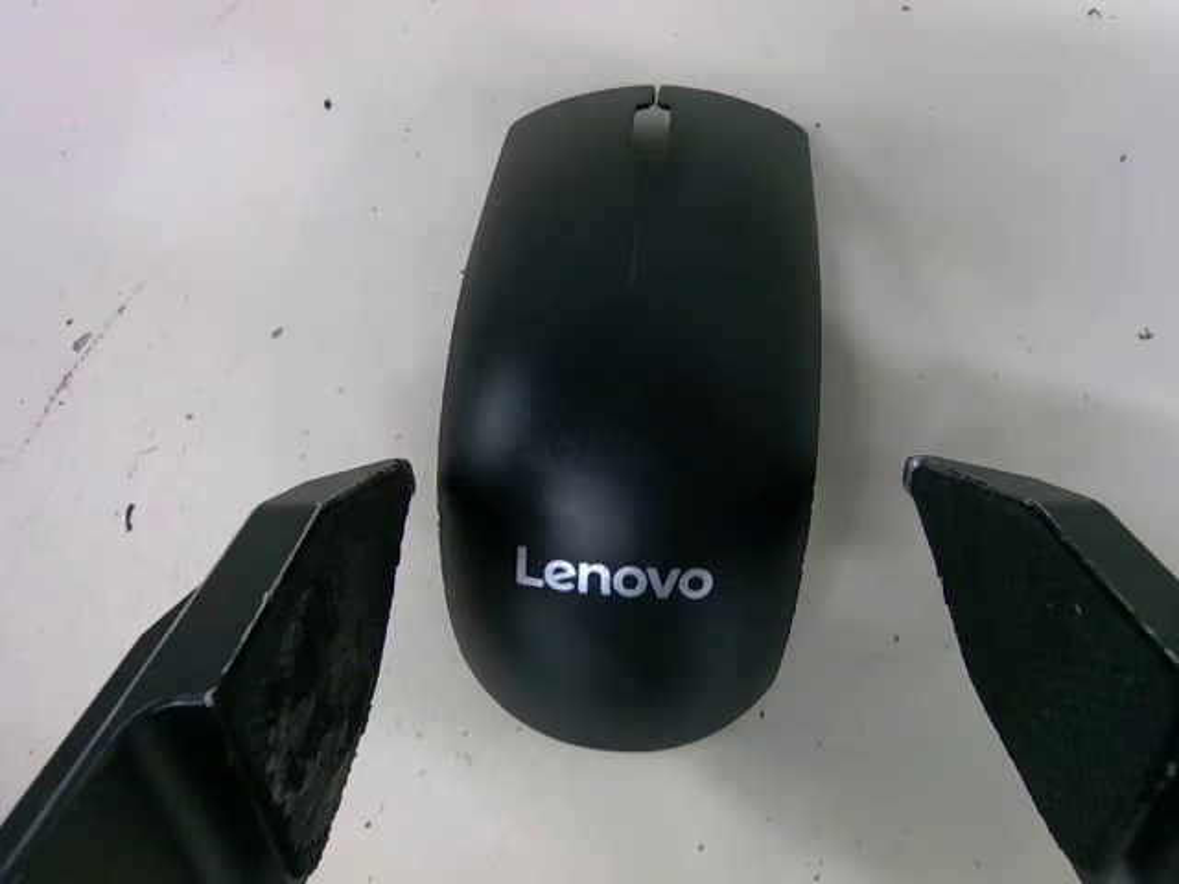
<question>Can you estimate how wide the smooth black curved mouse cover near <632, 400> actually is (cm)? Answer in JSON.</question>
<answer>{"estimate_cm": 5.5}</answer>
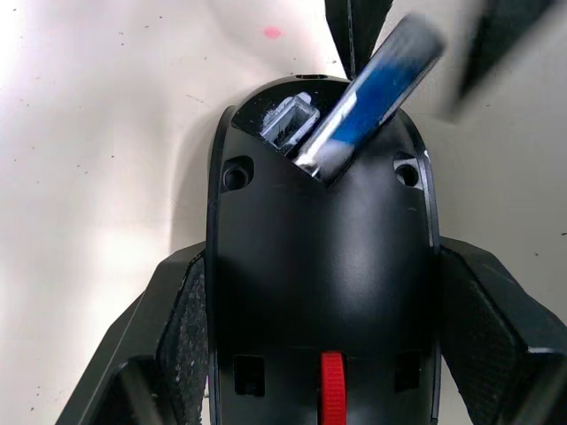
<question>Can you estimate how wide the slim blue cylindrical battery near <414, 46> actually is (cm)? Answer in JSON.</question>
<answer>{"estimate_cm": 1.3}</answer>
